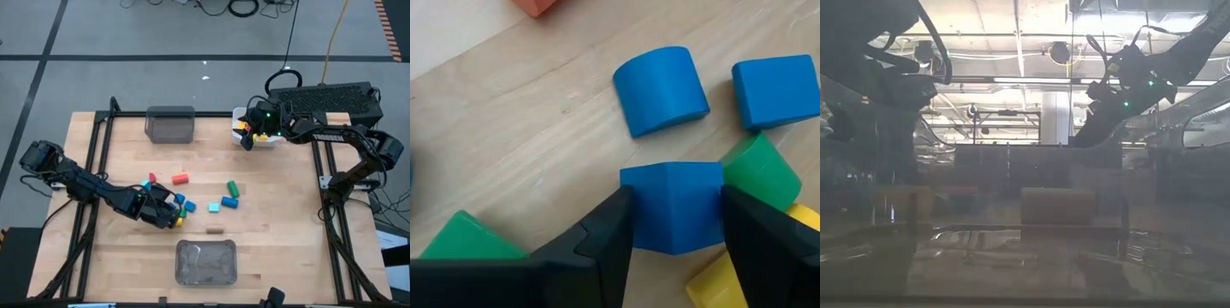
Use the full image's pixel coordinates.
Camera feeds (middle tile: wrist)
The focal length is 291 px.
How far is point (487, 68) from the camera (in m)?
0.110
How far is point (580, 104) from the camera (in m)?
0.114
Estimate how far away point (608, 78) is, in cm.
11.6
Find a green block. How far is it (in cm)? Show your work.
Pixel: (763, 172)
Edges: (734, 148), (791, 205)
Size in pixels = sqrt((791 - 734)^2 + (205 - 148)^2) = 81 px
Real size: about 3.3 cm
Distance from the camera = focal length * real size / size in pixels = 291 * 3.3 / 81 = 11.9 cm
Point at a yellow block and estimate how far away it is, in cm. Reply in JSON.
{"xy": [717, 286], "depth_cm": 11.1}
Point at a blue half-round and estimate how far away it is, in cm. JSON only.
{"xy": [661, 88], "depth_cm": 10.9}
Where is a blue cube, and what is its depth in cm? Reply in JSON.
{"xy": [671, 205], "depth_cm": 9.2}
